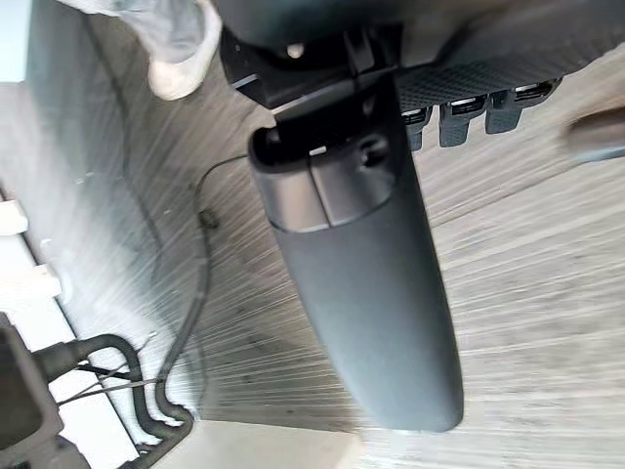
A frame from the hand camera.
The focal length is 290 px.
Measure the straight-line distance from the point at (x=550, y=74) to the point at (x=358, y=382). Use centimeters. The straight-line distance between the point at (x=550, y=74) and the point at (x=358, y=382) is 8.4 cm.
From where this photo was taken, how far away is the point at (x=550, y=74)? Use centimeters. The camera is separated from the point at (x=550, y=74) by 6.7 cm.
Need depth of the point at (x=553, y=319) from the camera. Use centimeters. The z-distance from the camera to the point at (x=553, y=319) is 58.9 cm.
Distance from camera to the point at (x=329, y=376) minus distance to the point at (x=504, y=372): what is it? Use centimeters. The depth gap between the point at (x=504, y=372) and the farther point at (x=329, y=376) is 18.2 cm.
